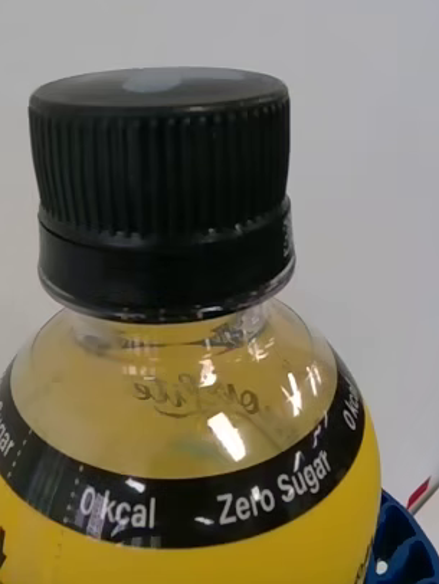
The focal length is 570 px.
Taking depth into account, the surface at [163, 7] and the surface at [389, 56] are 13.8 centimetres apart.
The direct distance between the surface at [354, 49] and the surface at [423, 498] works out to 42.5 centimetres.
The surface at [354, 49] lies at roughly 28.4 centimetres from the camera.
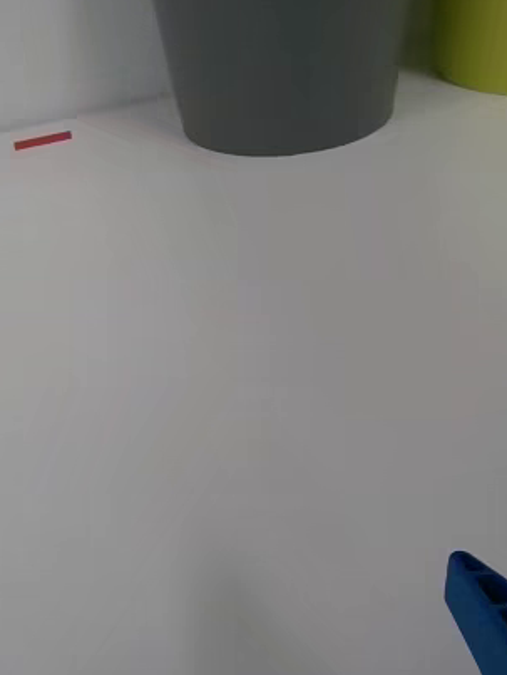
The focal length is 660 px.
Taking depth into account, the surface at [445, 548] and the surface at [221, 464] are 7.8 centimetres apart.
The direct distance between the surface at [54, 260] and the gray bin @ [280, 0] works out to 19.8 centimetres.
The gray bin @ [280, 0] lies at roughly 39.4 centimetres from the camera.
